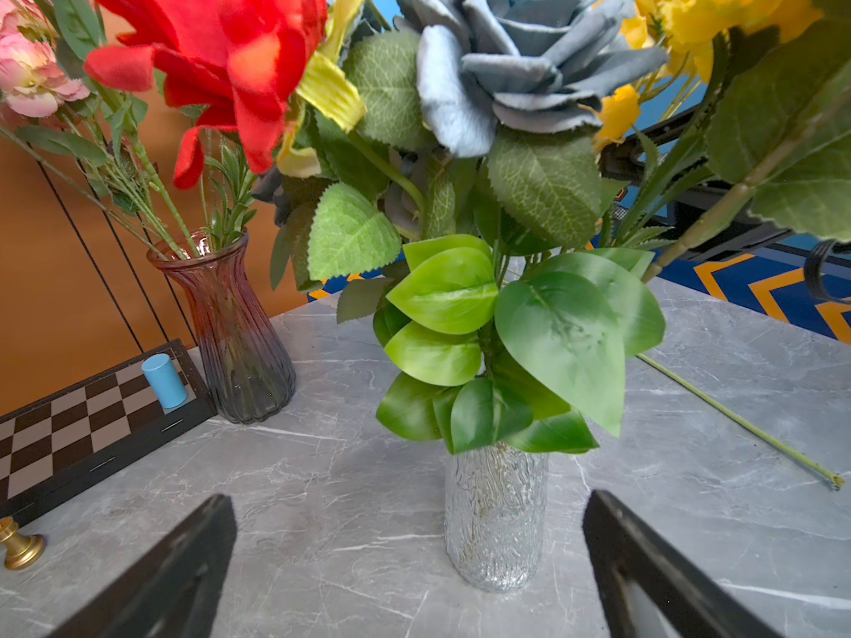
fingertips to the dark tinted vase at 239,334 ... 0.385 metres
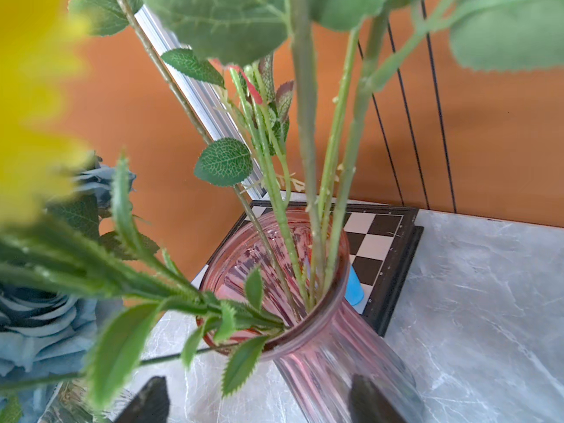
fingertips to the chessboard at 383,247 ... 0.309 metres
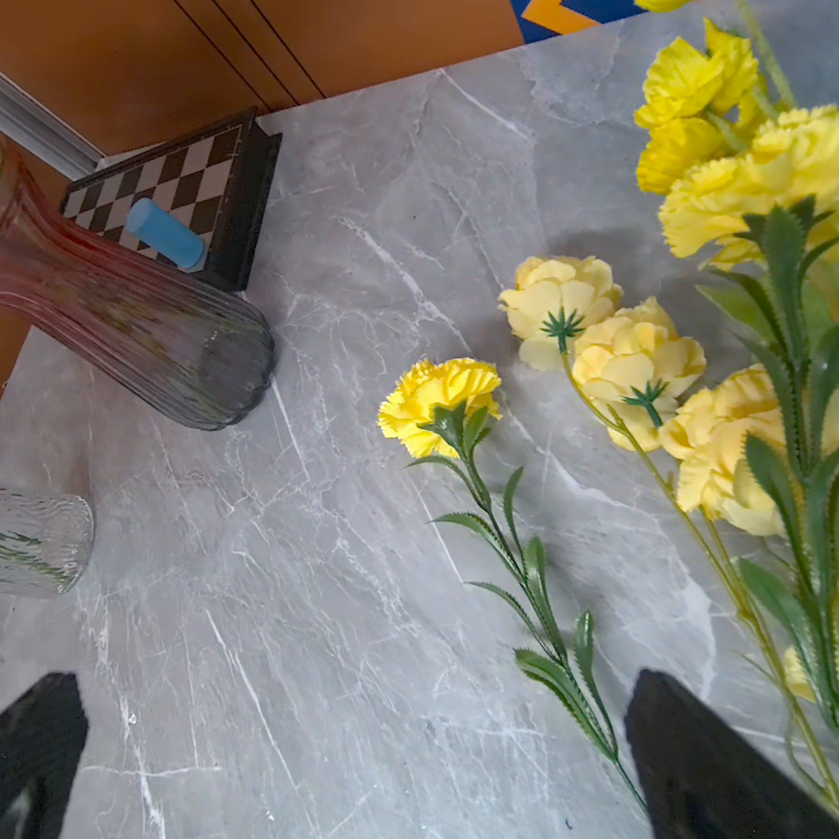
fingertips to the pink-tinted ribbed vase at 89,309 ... 0.304 metres
